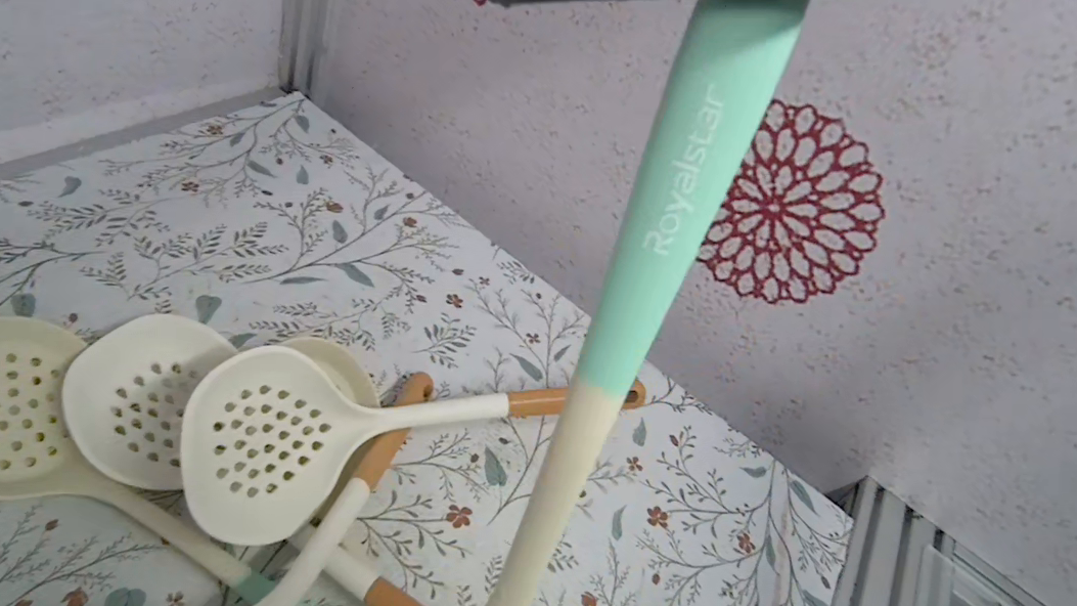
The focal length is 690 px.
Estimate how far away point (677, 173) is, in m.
0.138
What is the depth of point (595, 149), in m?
0.665
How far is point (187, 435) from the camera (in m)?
0.416
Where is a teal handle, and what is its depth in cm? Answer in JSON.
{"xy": [744, 33], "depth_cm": 12.1}
